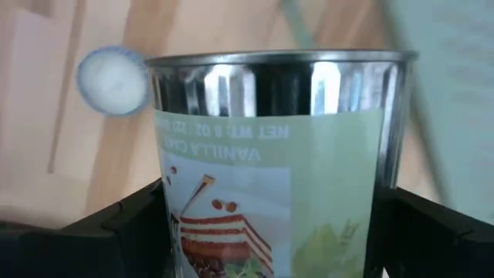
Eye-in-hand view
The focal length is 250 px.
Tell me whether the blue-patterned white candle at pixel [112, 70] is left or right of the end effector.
Left

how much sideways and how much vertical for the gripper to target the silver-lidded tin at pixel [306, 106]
0.1 inches right, 1.7 inches up

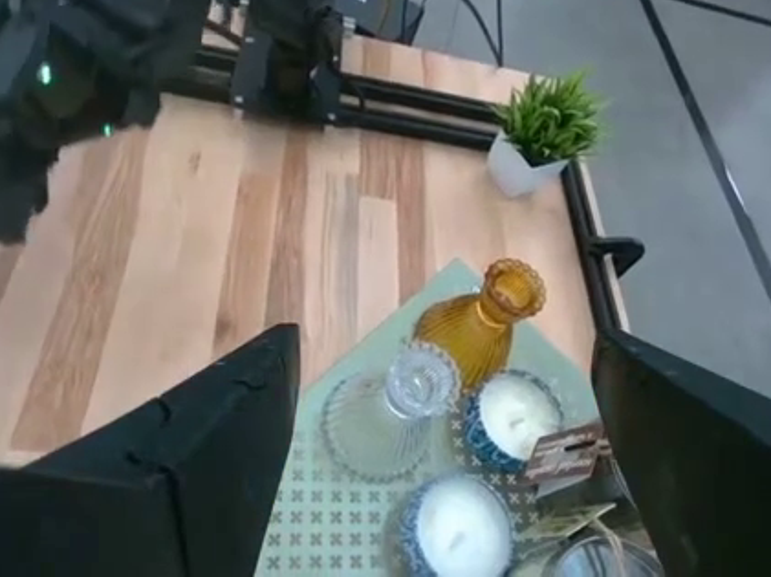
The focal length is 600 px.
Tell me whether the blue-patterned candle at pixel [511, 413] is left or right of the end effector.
Right

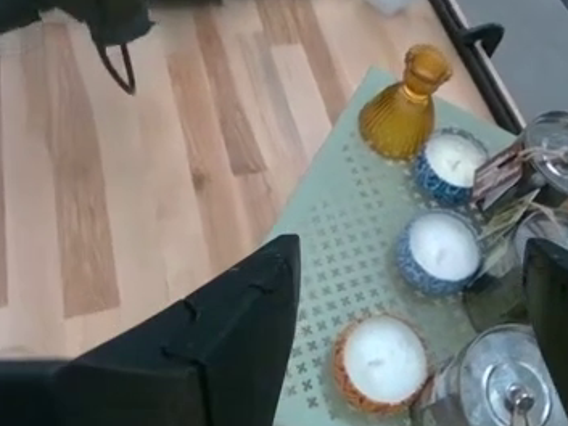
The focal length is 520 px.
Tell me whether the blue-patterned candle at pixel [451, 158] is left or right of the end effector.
Right

